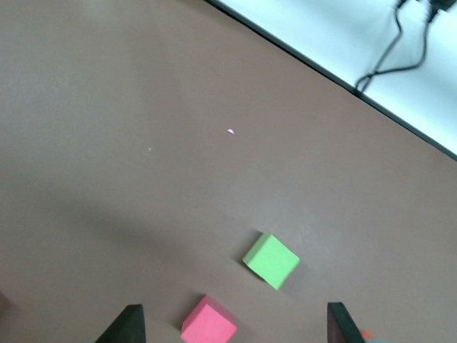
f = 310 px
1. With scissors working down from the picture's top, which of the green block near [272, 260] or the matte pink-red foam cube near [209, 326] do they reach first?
The green block.
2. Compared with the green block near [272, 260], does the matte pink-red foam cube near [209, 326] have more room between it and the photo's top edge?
Yes.
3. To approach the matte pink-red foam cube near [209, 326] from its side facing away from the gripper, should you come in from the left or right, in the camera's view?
Left.
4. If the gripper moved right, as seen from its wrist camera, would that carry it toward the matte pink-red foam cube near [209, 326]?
No.
